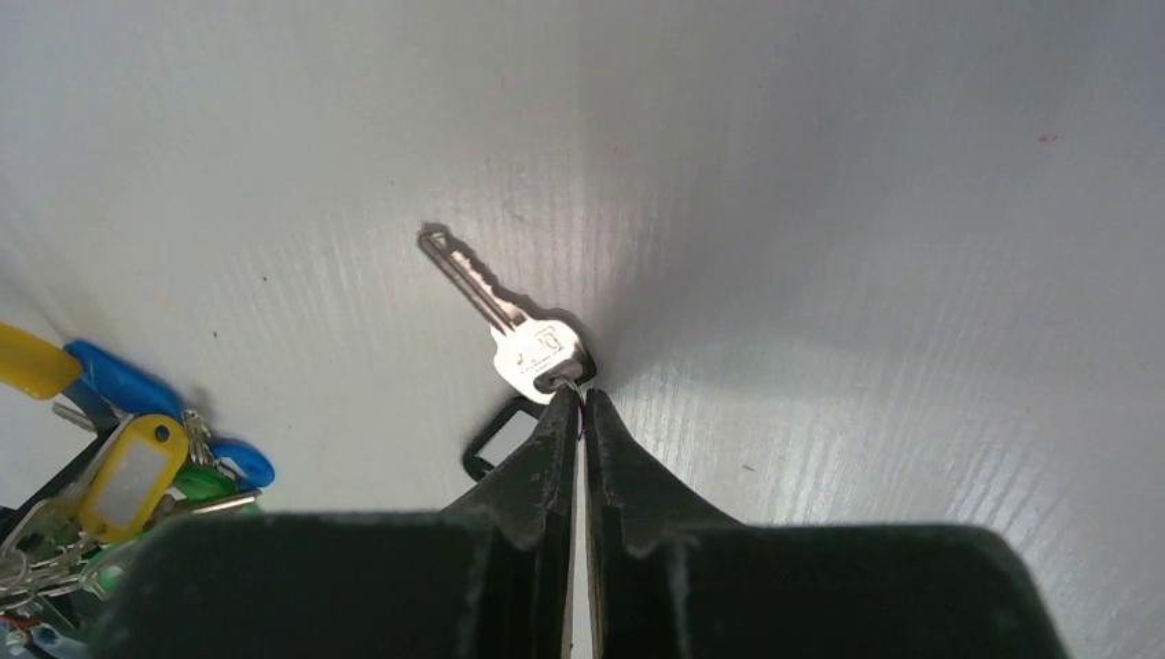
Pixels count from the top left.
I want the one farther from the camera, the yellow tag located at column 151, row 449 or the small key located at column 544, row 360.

The yellow tag.

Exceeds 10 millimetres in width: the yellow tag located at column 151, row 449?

Yes.

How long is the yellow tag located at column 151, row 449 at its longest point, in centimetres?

Roughly 4.7 centimetres.

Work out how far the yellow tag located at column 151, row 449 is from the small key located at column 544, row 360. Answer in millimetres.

Roughly 153 millimetres.

